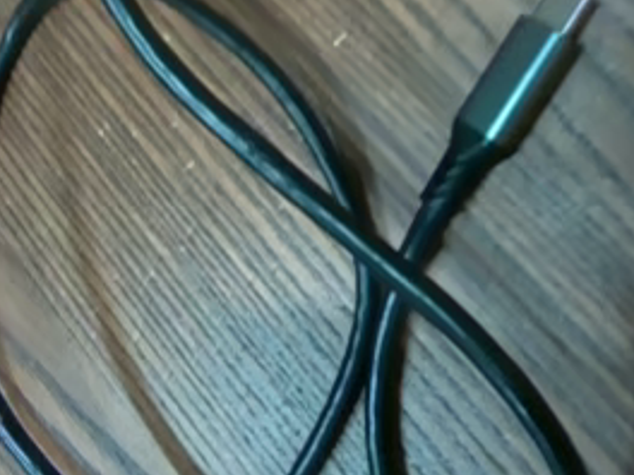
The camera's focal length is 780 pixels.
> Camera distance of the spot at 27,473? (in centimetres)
19.8 centimetres
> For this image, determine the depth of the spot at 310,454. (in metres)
0.158 metres
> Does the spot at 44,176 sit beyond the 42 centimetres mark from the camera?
no
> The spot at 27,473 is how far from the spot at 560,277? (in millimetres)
140 millimetres
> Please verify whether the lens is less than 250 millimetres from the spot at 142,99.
yes
